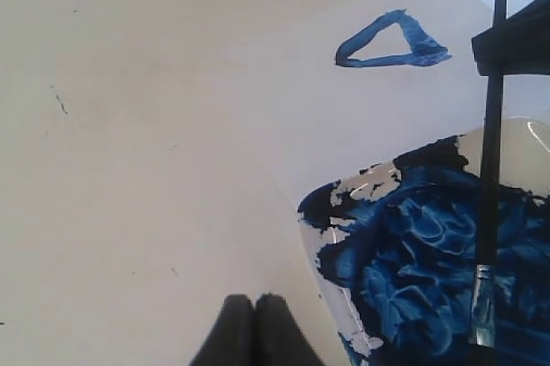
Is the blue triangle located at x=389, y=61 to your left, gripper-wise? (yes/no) No.
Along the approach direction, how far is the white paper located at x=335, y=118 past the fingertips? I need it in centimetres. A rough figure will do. 36 cm.
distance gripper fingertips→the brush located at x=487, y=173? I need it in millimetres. 356 mm.
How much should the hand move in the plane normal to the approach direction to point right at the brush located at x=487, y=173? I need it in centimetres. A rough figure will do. Right by 19 cm, then down by 6 cm.
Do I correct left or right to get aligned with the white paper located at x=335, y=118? Right.
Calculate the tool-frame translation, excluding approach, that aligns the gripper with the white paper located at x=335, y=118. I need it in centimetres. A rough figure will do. Right by 8 cm, then down by 3 cm.
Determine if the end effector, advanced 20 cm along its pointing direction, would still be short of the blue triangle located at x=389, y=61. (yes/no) Yes.
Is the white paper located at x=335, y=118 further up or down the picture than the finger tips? Up.
